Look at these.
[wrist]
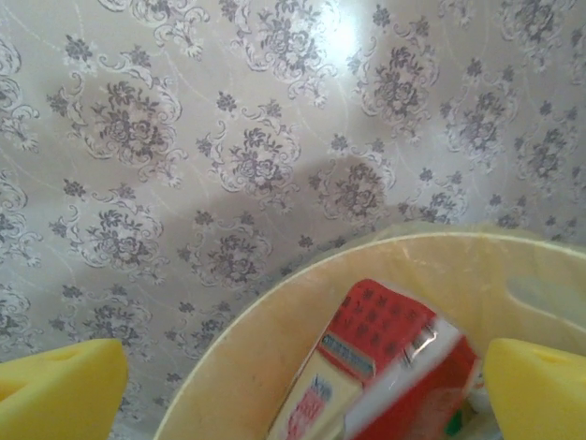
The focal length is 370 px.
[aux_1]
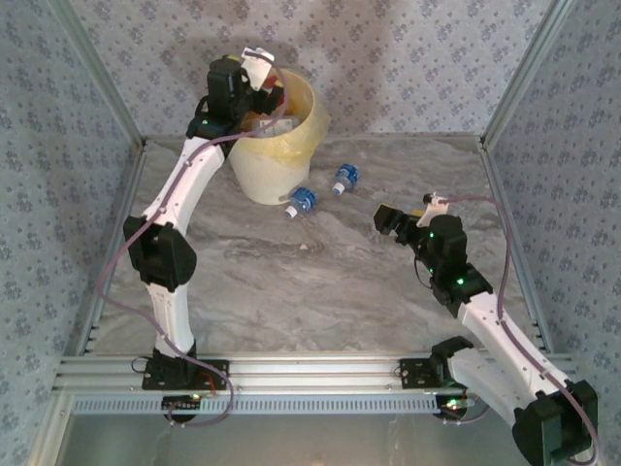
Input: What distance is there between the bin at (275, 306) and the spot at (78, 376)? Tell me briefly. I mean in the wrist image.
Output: ~171 mm
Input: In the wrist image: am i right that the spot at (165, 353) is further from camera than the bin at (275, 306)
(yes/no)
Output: yes
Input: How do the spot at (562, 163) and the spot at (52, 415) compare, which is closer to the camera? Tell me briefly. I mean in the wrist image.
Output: the spot at (52, 415)
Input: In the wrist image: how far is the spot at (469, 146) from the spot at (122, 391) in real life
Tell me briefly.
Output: roughly 304 mm
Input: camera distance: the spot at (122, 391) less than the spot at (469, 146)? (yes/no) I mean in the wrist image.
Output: yes
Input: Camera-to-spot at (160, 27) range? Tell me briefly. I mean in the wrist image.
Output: Close to 213 mm.
